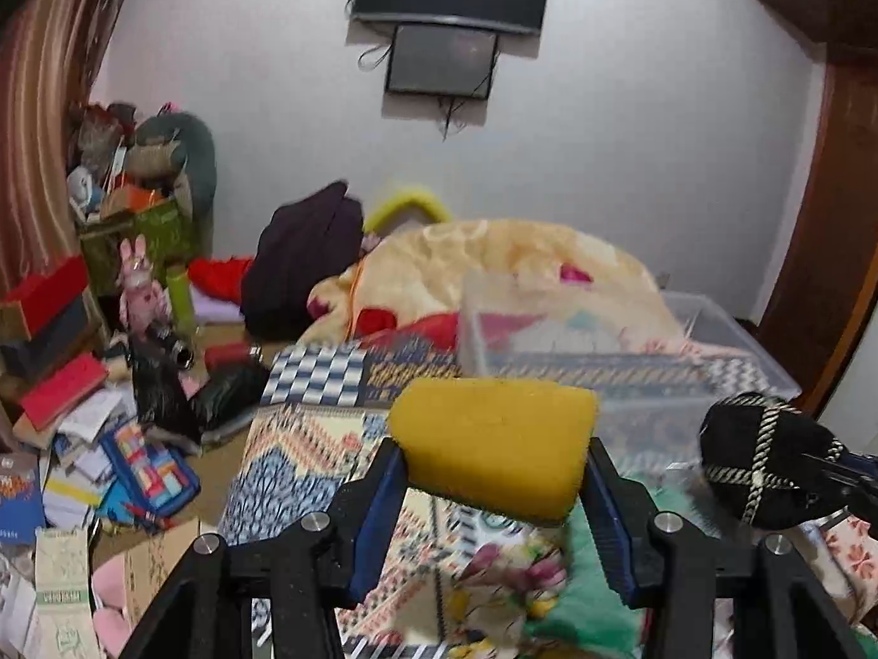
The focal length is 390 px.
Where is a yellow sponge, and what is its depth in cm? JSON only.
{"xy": [505, 447], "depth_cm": 10.5}
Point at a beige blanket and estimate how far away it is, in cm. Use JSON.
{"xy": [413, 275], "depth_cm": 78.4}
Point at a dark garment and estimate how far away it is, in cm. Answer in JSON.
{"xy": [311, 237], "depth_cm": 77.6}
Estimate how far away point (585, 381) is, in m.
0.346
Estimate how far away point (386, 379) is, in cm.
31.8
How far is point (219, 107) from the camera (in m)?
1.080
